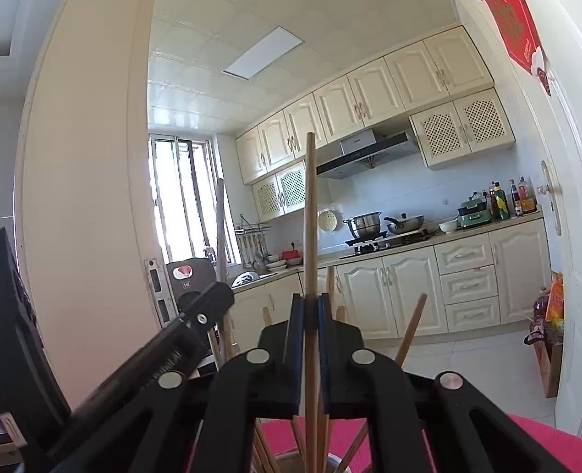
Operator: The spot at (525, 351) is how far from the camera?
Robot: I'd say 44.8 in.
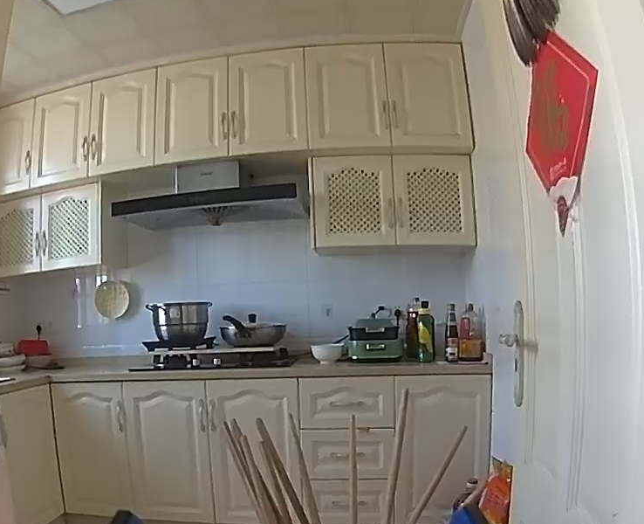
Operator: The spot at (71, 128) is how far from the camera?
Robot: I'd say 100.8 in.
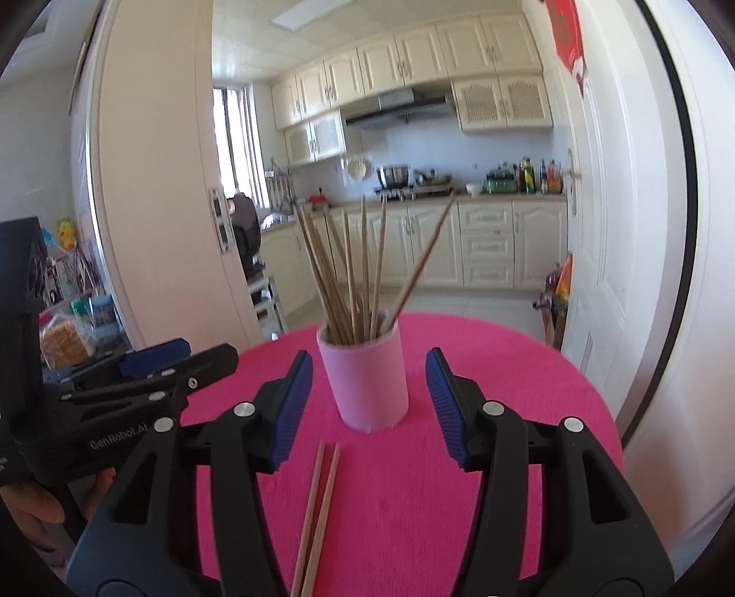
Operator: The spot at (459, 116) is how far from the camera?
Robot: I'd say 73.9 in.
